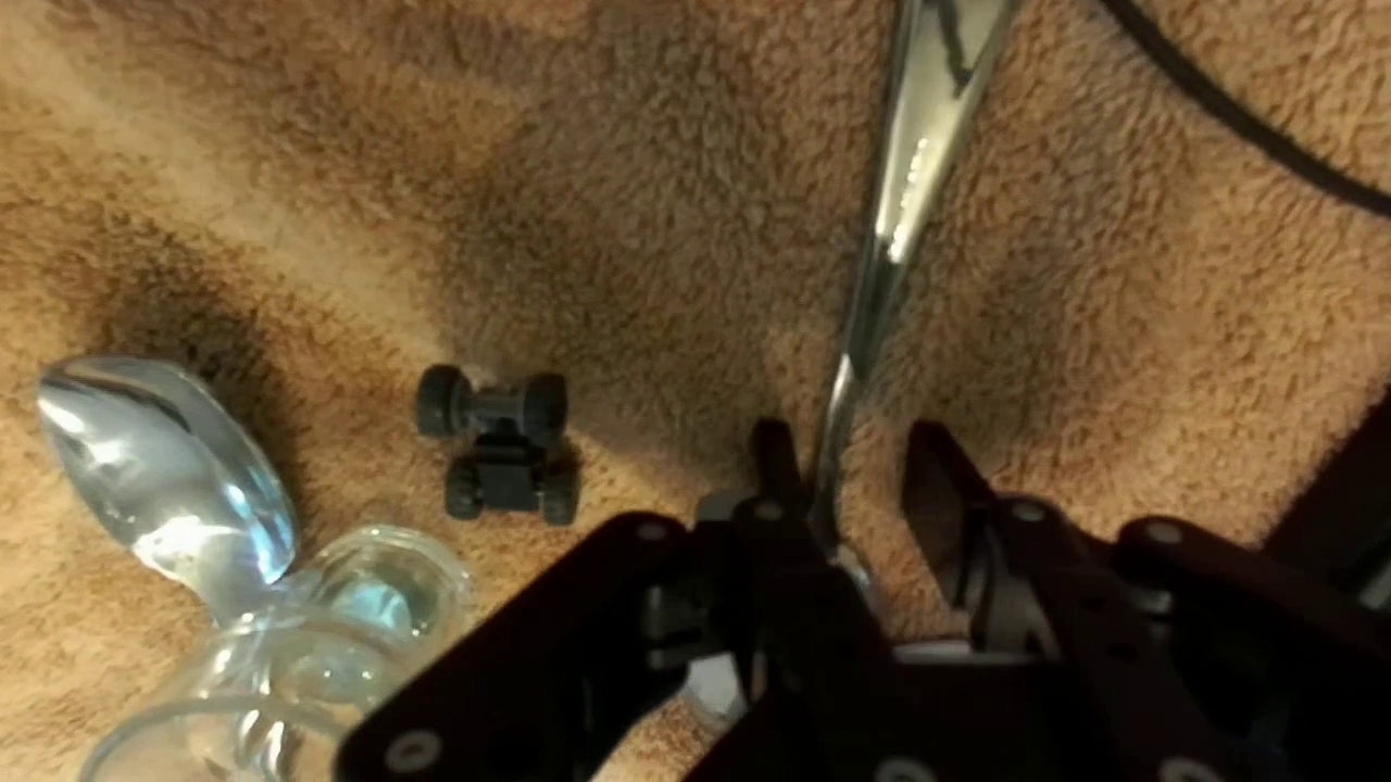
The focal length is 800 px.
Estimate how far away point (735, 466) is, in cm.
16.5
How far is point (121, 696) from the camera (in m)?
0.181
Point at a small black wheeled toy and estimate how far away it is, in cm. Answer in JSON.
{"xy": [506, 443], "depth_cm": 15.6}
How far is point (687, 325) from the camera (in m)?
0.154
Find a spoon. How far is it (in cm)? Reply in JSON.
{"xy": [925, 162], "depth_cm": 14.2}
